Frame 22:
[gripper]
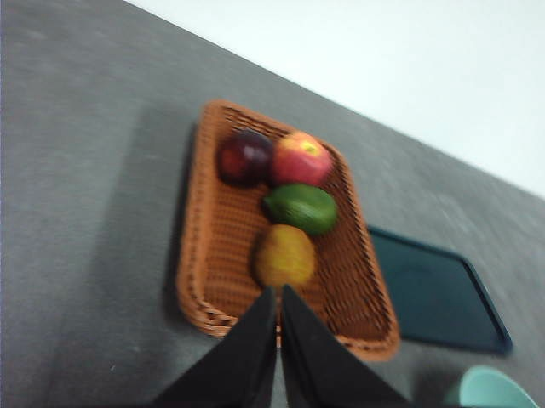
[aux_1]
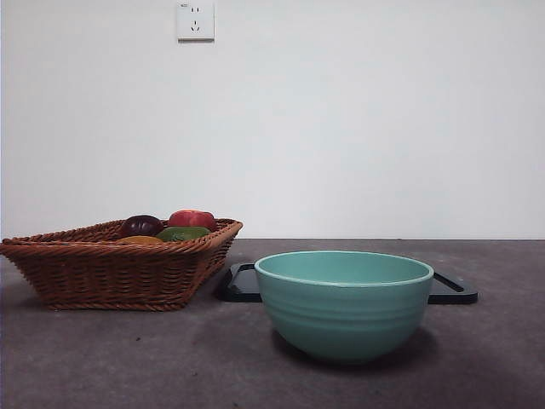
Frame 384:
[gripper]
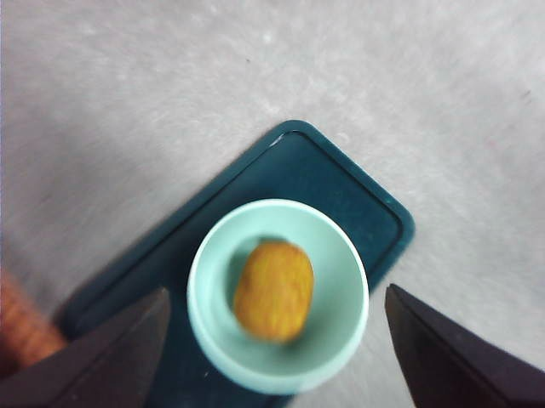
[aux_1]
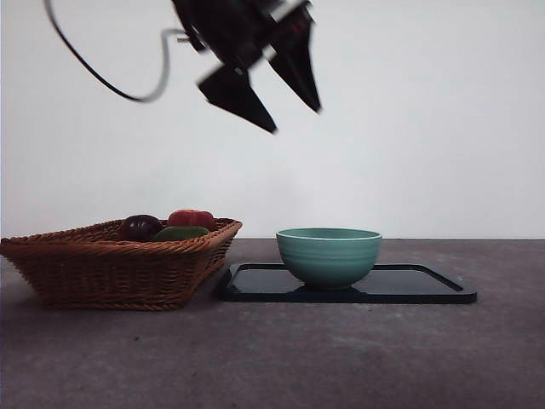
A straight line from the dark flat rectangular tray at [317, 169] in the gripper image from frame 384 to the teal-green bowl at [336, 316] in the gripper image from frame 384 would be 14.2 cm long.
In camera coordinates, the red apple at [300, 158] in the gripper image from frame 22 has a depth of 42.7 cm.
